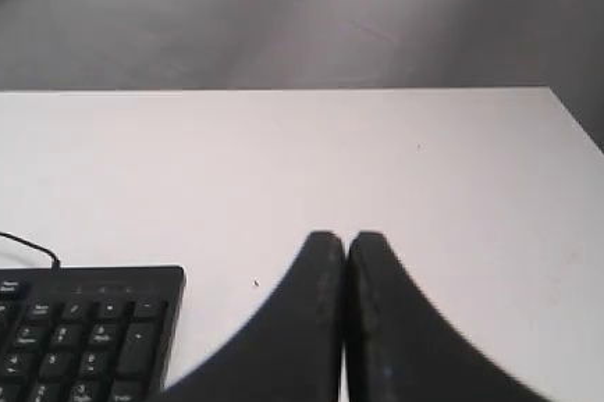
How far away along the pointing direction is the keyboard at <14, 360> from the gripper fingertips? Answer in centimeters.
The keyboard at <14, 360> is 19.0cm ahead.
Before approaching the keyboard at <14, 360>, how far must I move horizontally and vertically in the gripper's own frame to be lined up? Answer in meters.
It's 0.164m left and 0.162m down in the gripper's frame.
